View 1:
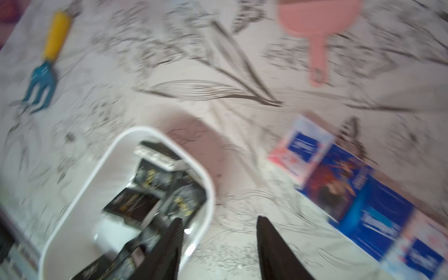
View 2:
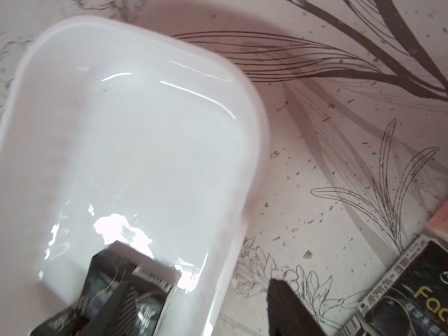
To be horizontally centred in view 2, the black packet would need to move left.
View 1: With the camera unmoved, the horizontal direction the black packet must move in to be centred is right.
